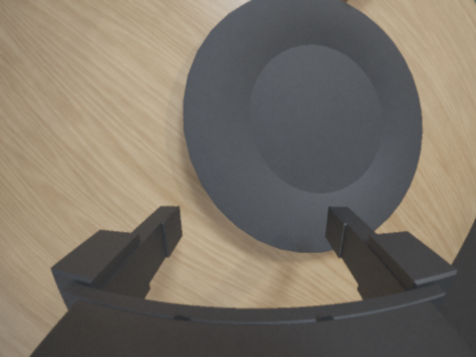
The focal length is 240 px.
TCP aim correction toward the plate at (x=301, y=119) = Right by 3.5 cm; up by 6.1 cm
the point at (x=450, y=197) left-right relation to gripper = Right
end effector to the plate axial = 4.3 cm
